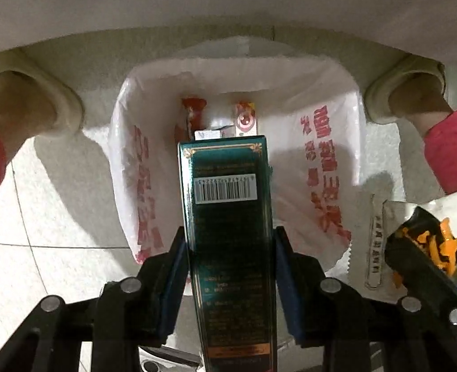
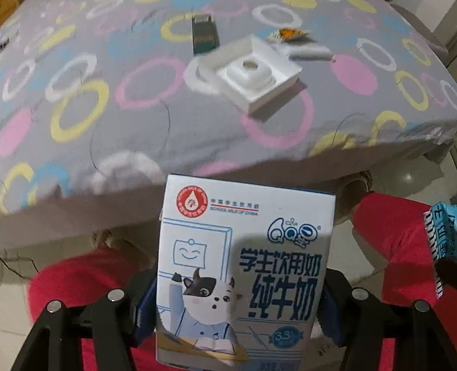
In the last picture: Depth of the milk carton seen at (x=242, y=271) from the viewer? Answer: 2.9 inches
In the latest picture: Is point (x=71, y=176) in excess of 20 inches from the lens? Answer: no
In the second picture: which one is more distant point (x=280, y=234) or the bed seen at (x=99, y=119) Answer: the bed seen at (x=99, y=119)
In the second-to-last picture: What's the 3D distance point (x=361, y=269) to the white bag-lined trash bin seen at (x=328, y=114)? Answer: 7.6 inches
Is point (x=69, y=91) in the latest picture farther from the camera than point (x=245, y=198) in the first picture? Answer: yes
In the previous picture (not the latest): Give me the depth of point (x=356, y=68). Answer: 17.4 inches
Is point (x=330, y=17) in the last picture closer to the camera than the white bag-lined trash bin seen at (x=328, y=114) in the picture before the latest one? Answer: no
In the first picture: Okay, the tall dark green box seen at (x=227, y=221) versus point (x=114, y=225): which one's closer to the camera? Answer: the tall dark green box seen at (x=227, y=221)
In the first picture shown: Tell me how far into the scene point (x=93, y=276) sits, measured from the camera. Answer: 18.6 inches
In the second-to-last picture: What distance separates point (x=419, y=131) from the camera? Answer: 15.0 inches
